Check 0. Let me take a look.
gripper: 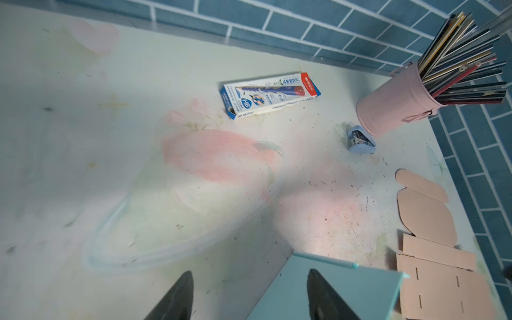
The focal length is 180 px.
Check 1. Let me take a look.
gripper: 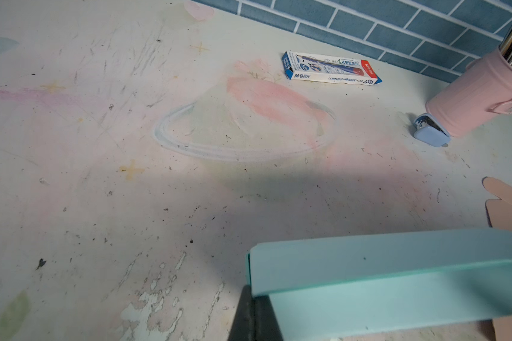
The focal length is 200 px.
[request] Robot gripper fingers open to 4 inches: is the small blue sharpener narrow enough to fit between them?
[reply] yep
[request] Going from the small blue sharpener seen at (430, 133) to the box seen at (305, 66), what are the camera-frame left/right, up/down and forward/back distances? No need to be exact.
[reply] left: 9 inches, then up: 4 inches, then back: 0 inches
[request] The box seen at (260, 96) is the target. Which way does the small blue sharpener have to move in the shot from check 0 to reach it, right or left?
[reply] left
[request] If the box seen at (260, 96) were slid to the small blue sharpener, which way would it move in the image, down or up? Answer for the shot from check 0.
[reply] down
